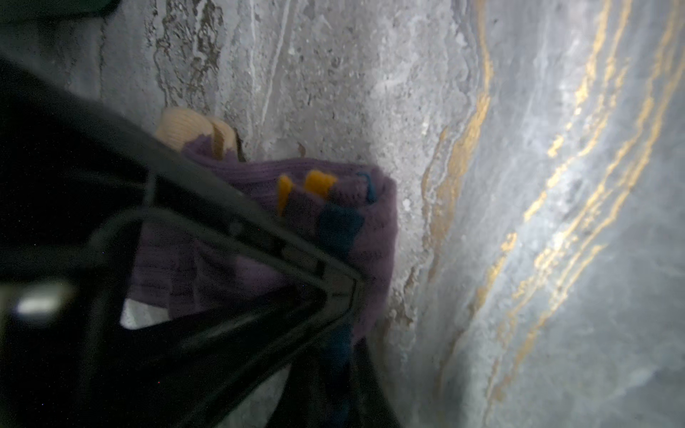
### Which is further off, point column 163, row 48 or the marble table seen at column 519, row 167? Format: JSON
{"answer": "point column 163, row 48"}

